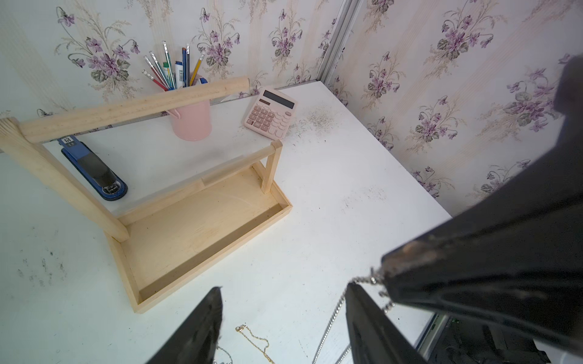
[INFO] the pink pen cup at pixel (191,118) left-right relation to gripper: Left.
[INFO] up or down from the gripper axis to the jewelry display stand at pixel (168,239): Down.
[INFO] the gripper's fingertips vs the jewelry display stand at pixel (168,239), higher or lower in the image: Lower.
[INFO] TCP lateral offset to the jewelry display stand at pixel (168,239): Left: 22cm.
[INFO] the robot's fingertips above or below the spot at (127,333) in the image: Above.
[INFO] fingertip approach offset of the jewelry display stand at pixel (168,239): 23cm.
